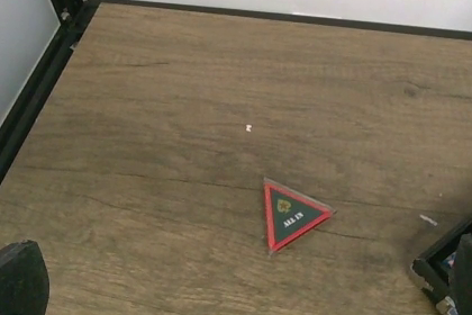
How far away along the pointing direction is the triangular marker from the gripper fingertips? No need to be exact. Reply in plain English.
The remaining forward travel before the fingers are even with the triangular marker is 230 millimetres.
How far across, left or right, is the triangular marker from the jaws? No need to be exact. Reply in plain English.
The lateral move that lines the hand up with the triangular marker is 39 millimetres right.
